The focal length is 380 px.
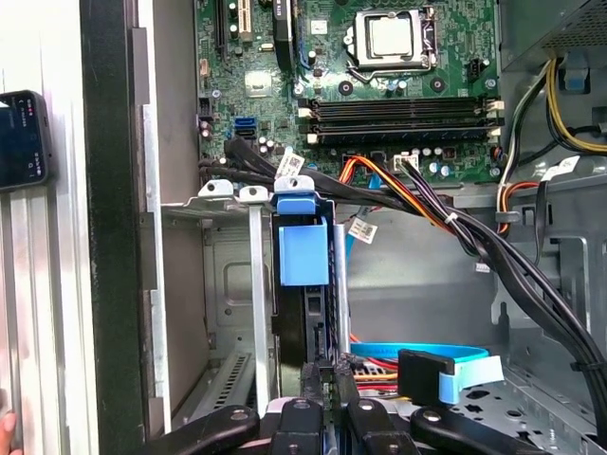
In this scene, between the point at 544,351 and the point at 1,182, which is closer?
the point at 544,351

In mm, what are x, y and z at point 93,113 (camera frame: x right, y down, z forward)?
(-82, -46, 146)

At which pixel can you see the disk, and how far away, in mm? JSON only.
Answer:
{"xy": [304, 248], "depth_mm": 163}

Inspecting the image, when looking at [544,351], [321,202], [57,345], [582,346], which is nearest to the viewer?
[321,202]

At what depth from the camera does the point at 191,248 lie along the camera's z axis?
0.917 ft

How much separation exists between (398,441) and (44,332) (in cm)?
34.2

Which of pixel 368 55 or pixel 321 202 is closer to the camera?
pixel 321 202

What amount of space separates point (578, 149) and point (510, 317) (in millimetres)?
132

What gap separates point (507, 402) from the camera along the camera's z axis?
0.239m

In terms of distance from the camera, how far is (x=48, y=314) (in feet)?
1.050

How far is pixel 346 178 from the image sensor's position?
0.864 feet

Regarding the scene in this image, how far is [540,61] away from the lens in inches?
11.64

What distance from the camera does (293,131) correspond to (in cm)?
30.2

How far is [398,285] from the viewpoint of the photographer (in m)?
0.321

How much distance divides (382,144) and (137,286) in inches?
8.56

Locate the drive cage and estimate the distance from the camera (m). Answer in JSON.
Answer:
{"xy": [228, 284], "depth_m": 0.317}

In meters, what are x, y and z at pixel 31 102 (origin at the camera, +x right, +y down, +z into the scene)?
(-0.224, -0.106, 0.306)

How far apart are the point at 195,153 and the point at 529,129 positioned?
10.81 inches

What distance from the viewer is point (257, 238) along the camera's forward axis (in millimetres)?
165
